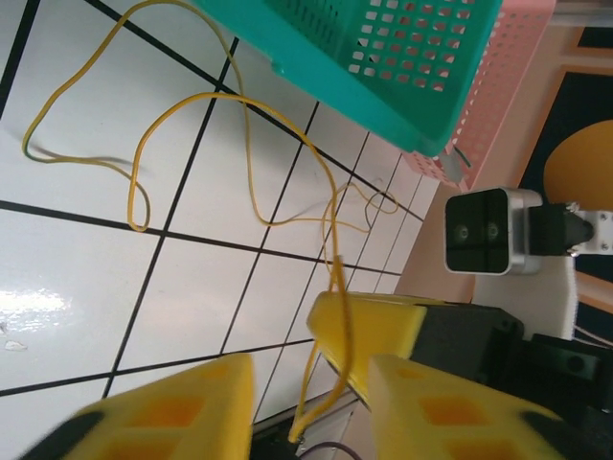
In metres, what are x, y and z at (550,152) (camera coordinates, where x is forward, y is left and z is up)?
(0.620, -0.406, 0.131)

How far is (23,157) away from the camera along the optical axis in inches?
6.63

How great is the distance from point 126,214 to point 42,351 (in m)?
0.09

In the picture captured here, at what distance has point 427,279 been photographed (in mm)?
684

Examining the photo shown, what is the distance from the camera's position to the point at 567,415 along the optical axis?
0.13 m

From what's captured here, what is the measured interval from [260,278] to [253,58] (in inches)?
7.07

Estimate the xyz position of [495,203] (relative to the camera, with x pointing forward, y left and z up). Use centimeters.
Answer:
(17.8, -9.0, 1.3)

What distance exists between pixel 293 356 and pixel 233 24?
391 mm

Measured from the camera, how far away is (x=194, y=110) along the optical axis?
22.8 centimetres

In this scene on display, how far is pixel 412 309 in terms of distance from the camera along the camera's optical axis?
13.4 cm

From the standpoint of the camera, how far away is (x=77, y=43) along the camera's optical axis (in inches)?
6.65

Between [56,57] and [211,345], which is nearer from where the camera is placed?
[56,57]

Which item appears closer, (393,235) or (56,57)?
(56,57)

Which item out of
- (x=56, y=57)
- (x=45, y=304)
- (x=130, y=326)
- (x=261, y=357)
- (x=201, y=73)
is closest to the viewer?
(x=56, y=57)

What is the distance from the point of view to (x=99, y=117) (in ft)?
0.61

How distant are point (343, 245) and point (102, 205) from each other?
288mm

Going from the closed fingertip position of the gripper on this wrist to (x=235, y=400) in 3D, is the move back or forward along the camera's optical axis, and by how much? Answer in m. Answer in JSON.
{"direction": "back", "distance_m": 0.022}

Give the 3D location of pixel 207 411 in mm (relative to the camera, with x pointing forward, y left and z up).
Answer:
(65, 17, -31)

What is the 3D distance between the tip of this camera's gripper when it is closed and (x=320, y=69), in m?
0.11

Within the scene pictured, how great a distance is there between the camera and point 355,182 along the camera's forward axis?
0.41 m

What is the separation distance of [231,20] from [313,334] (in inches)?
4.31

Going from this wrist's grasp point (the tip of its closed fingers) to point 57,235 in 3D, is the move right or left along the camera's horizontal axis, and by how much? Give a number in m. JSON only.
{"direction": "left", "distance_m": 0.127}

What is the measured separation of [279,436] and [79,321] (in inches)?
12.70

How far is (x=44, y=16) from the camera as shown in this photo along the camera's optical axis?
157mm

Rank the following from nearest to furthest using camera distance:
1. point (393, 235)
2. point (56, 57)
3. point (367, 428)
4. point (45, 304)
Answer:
point (56, 57), point (45, 304), point (393, 235), point (367, 428)

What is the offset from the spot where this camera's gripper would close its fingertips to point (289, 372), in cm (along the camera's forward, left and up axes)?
(35.7, 1.9, -13.3)

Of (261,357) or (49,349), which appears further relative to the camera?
(261,357)
